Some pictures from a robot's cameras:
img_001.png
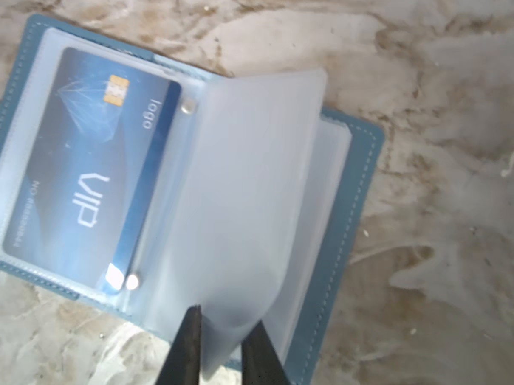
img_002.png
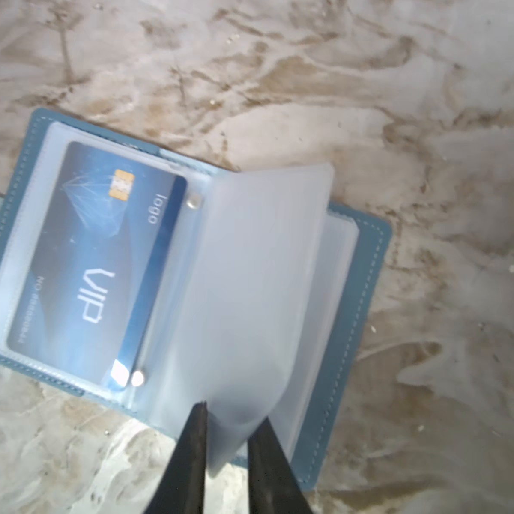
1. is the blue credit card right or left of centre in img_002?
Left.
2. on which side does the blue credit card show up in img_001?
Left.
